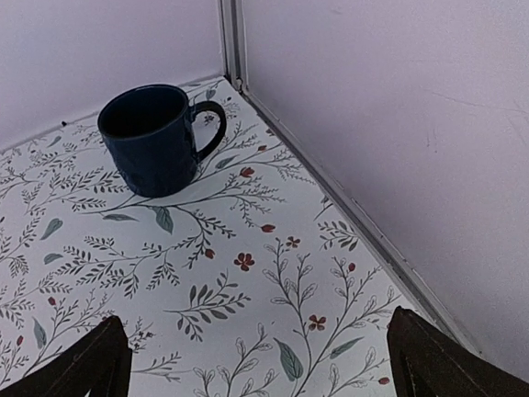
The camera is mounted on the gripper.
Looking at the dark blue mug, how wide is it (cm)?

11.3

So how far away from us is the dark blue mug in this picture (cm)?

31.0

